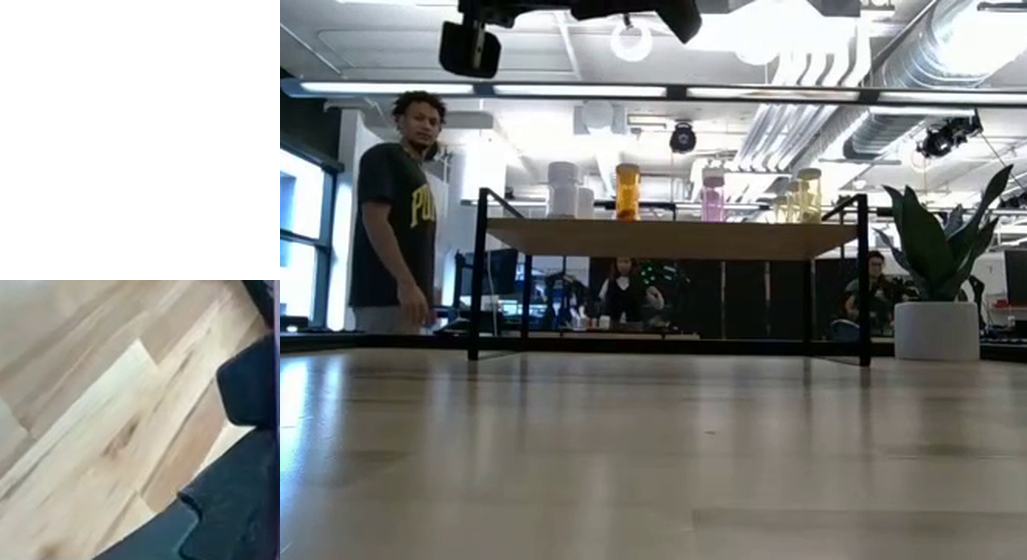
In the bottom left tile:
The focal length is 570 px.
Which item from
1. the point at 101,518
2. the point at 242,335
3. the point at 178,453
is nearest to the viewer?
the point at 101,518

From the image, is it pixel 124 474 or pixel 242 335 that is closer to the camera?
pixel 124 474

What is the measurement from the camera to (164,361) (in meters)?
0.55

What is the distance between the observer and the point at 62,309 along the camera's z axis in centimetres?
47.8

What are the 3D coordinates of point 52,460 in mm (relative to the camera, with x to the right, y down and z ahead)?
(-60, 28, 449)

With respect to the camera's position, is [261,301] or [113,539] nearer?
[113,539]

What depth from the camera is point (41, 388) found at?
17.83 inches

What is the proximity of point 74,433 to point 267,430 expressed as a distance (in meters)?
0.37

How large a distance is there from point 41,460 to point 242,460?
366 mm

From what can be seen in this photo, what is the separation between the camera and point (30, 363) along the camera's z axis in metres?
0.45

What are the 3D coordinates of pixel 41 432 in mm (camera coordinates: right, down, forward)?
(-67, 7, 447)

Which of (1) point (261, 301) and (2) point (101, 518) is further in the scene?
(1) point (261, 301)

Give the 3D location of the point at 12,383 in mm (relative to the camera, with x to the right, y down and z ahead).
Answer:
(-85, -27, 438)

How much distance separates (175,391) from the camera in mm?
554

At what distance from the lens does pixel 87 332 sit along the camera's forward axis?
0.49 metres

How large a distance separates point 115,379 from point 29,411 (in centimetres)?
8.7

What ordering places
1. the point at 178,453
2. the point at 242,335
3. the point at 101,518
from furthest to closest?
the point at 242,335 → the point at 178,453 → the point at 101,518

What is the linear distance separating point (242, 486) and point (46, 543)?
14.65 inches

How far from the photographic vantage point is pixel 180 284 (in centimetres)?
58.8

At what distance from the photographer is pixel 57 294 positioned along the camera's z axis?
478mm

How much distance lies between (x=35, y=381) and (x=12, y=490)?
0.08m

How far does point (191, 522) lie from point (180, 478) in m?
0.47

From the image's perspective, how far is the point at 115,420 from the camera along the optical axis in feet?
1.63
